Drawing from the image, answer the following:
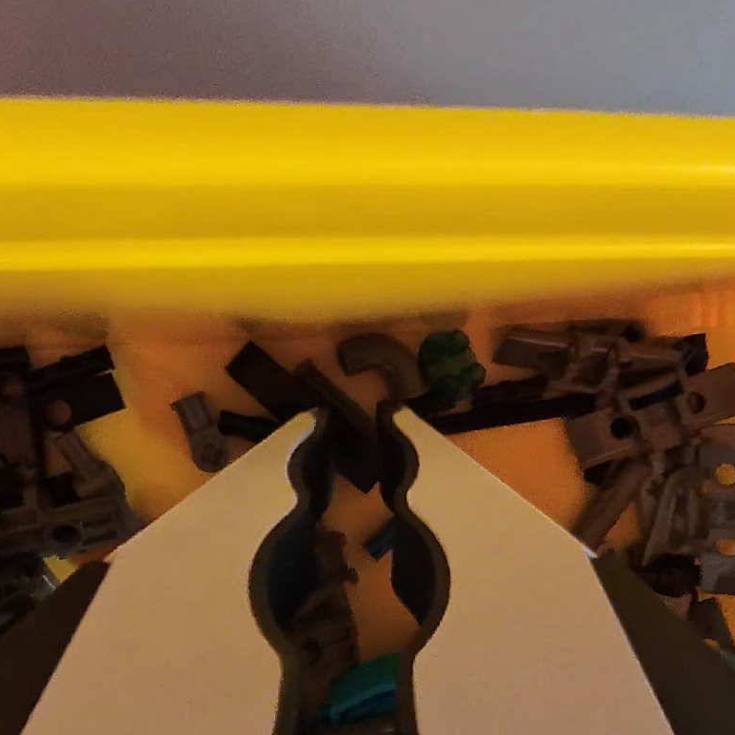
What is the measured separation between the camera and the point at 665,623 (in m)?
0.08

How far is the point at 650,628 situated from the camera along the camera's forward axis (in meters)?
0.08

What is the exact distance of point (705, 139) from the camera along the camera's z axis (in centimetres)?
7.1

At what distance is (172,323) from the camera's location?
0.12m

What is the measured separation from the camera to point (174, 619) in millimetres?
83

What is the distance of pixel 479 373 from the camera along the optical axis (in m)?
0.17

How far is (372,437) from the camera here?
0.16 meters
